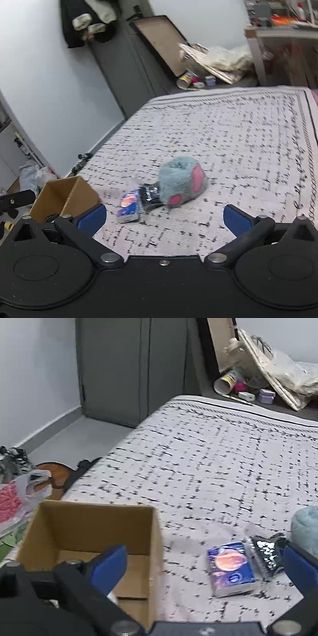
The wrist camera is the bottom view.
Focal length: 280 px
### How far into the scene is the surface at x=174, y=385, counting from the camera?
139.1 cm

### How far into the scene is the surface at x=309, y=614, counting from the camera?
5.9 cm

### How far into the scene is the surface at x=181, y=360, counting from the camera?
129.3 cm

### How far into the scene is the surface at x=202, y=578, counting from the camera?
35.3 cm

